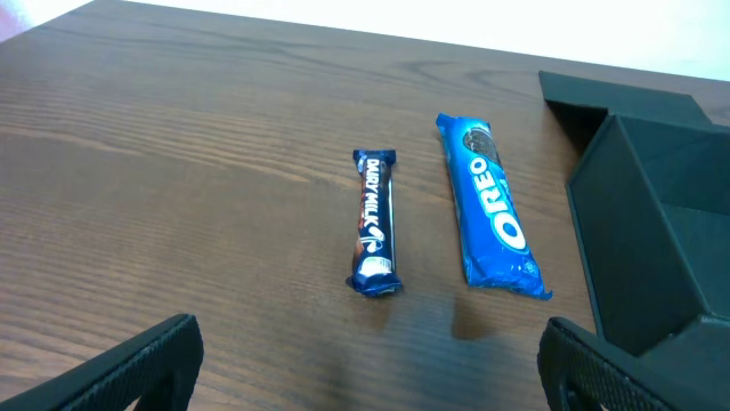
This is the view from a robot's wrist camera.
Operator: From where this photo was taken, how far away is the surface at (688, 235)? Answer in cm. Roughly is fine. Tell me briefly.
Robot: Seen from the camera, the surface at (688, 235) lies at a depth of 31 centimeters.
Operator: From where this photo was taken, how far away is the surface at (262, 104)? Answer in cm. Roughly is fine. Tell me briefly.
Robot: Seen from the camera, the surface at (262, 104) lies at a depth of 41 centimeters.
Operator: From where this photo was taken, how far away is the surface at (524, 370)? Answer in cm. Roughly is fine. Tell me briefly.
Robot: Seen from the camera, the surface at (524, 370) lies at a depth of 23 centimeters.
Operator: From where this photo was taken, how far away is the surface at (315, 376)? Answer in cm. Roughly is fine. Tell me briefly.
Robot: Seen from the camera, the surface at (315, 376) lies at a depth of 22 centimeters.
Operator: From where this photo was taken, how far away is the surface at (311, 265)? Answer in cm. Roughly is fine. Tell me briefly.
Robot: Seen from the camera, the surface at (311, 265) lies at a depth of 27 centimeters.
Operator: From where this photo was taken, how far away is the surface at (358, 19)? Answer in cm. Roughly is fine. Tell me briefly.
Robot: Seen from the camera, the surface at (358, 19) lies at a depth of 57 centimeters.
